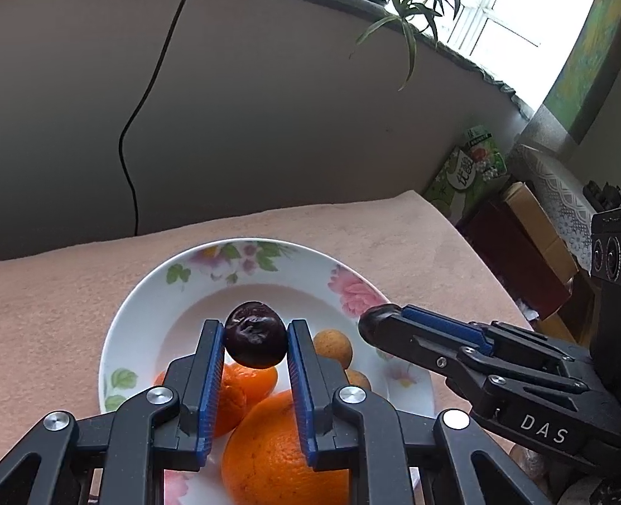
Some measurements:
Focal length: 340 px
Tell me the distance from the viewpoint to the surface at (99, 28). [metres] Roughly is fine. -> 0.19 m.
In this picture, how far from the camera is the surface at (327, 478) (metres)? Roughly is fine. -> 0.10 m.
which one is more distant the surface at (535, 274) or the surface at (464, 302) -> The surface at (535, 274).
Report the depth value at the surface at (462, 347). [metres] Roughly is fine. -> 0.14 m.
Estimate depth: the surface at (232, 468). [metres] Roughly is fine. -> 0.11 m.
